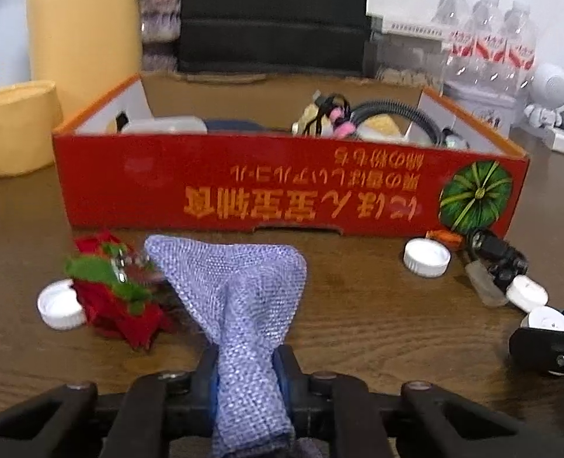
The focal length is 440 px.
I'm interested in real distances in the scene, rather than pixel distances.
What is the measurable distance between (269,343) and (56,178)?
305mm

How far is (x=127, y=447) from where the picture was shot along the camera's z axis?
65 millimetres

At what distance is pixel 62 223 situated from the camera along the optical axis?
11.34 inches

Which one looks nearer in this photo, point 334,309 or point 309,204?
point 334,309

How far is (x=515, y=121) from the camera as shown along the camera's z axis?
2.202 feet

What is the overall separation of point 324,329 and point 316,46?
45.6 cm

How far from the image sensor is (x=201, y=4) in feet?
1.750

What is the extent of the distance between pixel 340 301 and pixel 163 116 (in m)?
0.326

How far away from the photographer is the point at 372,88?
0.457 metres

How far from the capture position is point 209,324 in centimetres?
14.7

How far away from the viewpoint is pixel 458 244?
28.4 centimetres

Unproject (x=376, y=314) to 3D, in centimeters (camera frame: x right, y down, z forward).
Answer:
(5.1, 4.5, 22.6)

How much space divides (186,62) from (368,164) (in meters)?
0.409

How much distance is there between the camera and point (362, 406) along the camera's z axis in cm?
8.6

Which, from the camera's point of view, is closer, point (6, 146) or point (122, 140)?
point (122, 140)

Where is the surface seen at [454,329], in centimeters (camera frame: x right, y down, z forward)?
(9.4, 5.3, 21.8)

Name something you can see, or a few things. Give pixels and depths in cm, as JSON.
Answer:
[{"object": "lilac pouch", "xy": [242, 299], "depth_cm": 15.5}]

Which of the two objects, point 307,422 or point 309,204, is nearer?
point 307,422
